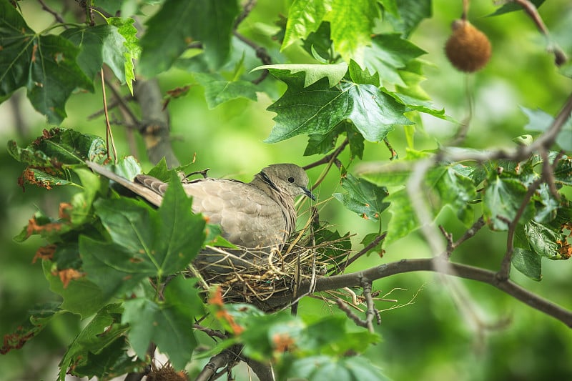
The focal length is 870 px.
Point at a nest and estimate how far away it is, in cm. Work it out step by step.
Position in the image: (267, 269)
Edges: (199, 281), (348, 255)
Apparent size = √((348 - 199)² + (281 - 255)²) = 151 px
Real size ≈ 17.2 cm
Distance = focal length × real size / apparent size = 870 × 17.2 / 151 = 99.1 cm
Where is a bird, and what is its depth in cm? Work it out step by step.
Position in the image: (235, 211)
Edges: (87, 164), (295, 219)
Apparent size = √((295 - 87)² + (219 - 164)²) = 215 px
Real size ≈ 25.9 cm
Distance = focal length × real size / apparent size = 870 × 25.9 / 215 = 104.8 cm
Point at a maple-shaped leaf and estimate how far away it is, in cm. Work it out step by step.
Position in the image: (333, 109)
Edges: (270, 106), (407, 110)
Apparent size = √((407 - 270)² + (110 - 106)²) = 137 px
Real size ≈ 14.8 cm
Distance = focal length × real size / apparent size = 870 × 14.8 / 137 = 94.0 cm
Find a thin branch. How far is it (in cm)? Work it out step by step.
Position in the image: (107, 121)
Edges: (101, 68), (115, 163)
Apparent size = √((115 - 101)² + (163 - 68)²) = 96 px
Real size ≈ 10.2 cm
Distance = focal length × real size / apparent size = 870 × 10.2 / 96 = 92.4 cm
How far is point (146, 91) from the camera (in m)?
1.272
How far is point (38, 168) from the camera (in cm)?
88.5
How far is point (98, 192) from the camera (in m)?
0.796
